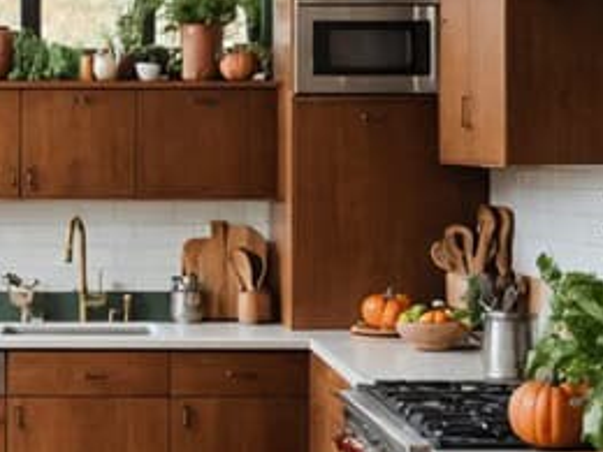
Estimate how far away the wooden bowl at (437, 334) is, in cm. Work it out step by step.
Opposite edges: (397, 335), (469, 336)
Actual size ≈ 23.2 cm
Size in the image = √((469 - 397)² + (336 - 335)²) = 72 px
Focal length ≈ 1620 px
Distance = focal length × actual size / size in the image = 1620 × 23.2 / 72 = 522.0 cm
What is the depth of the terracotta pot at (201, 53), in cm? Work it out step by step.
Opposite edges: (201, 23), (201, 83)
Actual size ≈ 23.0 cm
Size in the image = 83 - 23 = 60 px
Distance = focal length × actual size / size in the image = 1620 × 23.0 / 60 = 621.0 cm
